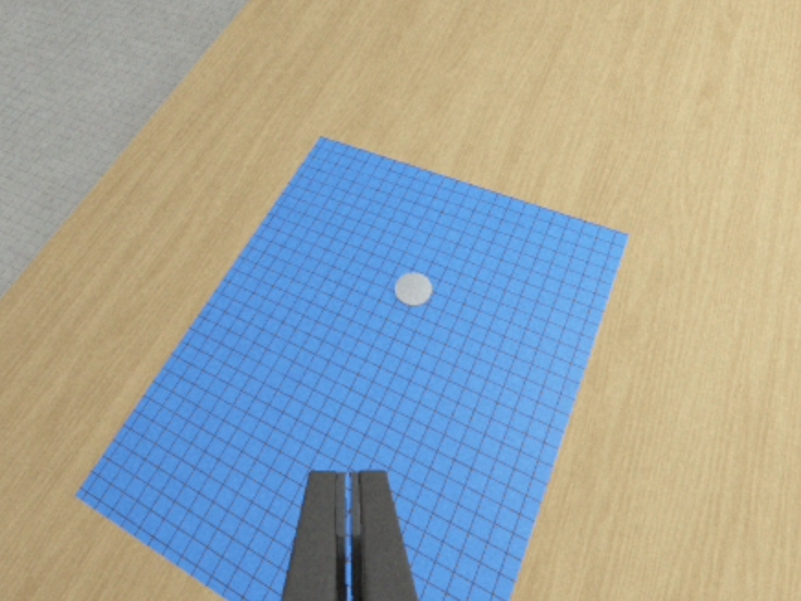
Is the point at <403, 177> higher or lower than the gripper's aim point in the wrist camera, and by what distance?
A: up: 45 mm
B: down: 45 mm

A: up: 45 mm

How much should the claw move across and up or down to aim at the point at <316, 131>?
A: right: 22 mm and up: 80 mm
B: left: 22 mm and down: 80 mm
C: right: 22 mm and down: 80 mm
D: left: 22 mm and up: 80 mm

D: left: 22 mm and up: 80 mm

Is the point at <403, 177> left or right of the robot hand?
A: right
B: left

A: right

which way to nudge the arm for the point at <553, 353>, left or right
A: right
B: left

A: right

